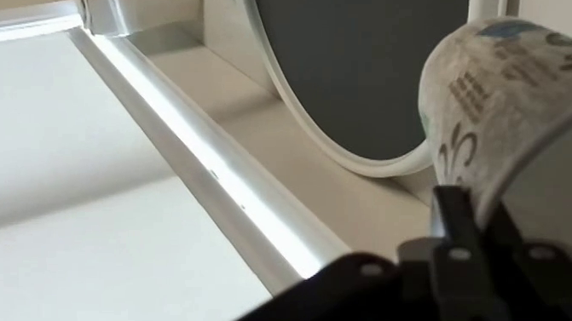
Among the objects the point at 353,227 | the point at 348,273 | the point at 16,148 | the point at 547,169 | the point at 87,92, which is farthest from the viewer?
the point at 87,92

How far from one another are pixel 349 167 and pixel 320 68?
0.390 ft

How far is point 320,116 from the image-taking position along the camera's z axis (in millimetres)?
749

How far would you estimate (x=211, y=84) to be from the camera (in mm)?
1011

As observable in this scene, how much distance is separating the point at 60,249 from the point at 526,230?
2.364 ft

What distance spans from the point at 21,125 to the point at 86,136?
128mm

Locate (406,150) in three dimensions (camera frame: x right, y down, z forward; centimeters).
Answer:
(11.7, -1.0, 59.7)

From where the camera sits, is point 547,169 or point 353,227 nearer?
point 547,169

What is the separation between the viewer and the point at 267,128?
2.791 feet

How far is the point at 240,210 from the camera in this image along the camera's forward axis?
0.81 meters

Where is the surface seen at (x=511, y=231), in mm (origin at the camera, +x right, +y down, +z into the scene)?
(51, 16, 137)

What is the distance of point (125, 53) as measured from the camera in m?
1.16

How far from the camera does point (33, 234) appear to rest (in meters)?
0.82

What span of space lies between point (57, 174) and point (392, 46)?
58.5 cm

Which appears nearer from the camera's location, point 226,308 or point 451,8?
point 451,8

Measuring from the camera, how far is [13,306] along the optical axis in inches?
27.81

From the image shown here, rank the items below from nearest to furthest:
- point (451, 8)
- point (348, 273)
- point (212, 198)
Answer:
1. point (348, 273)
2. point (451, 8)
3. point (212, 198)

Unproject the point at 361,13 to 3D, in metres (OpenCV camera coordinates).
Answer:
(0.075, -0.144, 0.606)

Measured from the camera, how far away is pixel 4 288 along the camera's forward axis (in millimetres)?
735

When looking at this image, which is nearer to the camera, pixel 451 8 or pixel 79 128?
pixel 451 8

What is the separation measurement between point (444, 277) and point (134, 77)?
1.10 meters

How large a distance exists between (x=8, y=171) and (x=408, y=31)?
671mm

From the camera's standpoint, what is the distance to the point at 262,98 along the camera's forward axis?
94.2 centimetres
